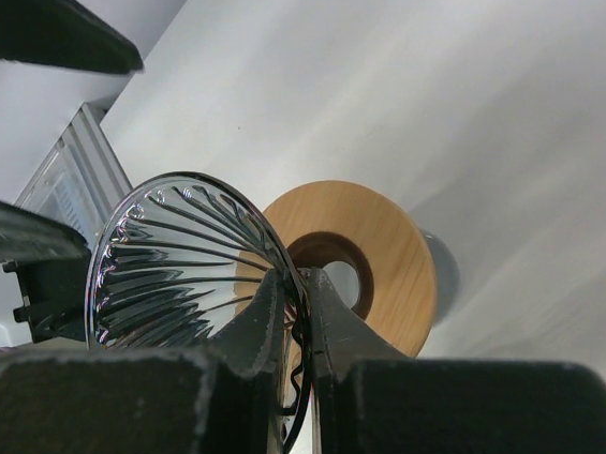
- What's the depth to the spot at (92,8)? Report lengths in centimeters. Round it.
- 51 centimeters.
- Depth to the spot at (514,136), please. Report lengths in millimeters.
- It's about 317 millimeters away.
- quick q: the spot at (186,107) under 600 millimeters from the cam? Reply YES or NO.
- YES
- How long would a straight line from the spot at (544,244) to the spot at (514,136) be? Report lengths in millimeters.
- About 85 millimeters.
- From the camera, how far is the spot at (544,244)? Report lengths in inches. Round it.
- 12 inches.
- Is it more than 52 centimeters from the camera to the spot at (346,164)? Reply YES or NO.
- NO
